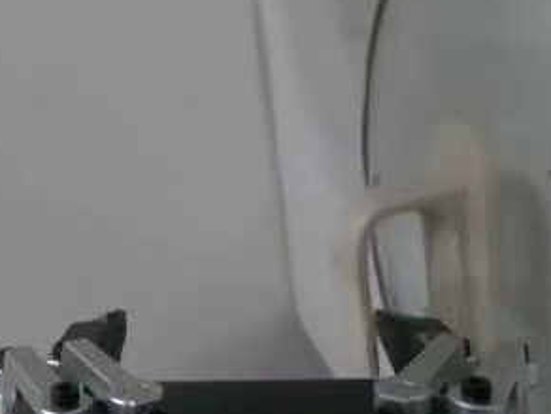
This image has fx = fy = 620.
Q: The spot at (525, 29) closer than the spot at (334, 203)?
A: yes
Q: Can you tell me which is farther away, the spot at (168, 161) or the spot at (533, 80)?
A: the spot at (168, 161)
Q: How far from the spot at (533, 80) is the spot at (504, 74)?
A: They're about 14 millimeters apart.
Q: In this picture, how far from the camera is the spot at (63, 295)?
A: Estimated at 562 millimeters.
